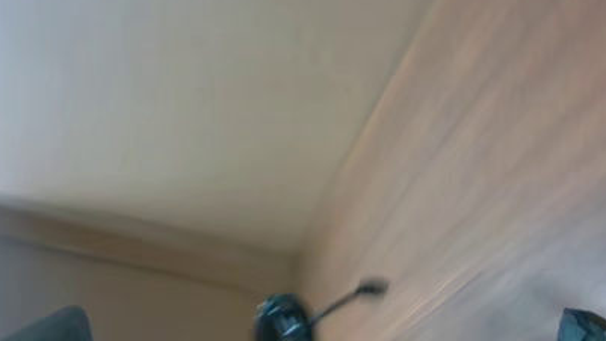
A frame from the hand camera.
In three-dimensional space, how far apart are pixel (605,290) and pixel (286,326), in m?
about 0.209 m
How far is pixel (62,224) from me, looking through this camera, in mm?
about 1108 mm
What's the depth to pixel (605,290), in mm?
about 239 mm
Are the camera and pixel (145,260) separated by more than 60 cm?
yes
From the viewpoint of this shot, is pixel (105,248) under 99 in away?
yes
